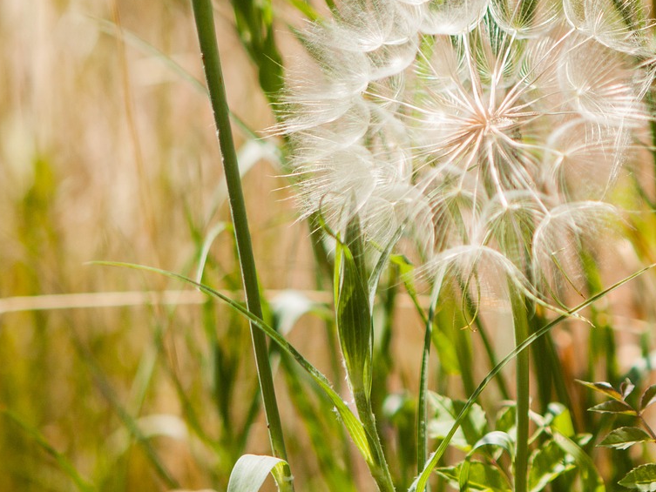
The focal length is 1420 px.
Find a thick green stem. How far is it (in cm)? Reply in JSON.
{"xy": [522, 408], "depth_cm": 30.6}
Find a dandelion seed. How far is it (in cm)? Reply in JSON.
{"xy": [471, 108], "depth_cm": 34.0}
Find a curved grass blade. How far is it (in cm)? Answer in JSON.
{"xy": [280, 344], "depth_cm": 29.4}
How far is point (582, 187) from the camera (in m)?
0.340
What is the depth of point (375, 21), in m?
0.334
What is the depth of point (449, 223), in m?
0.336
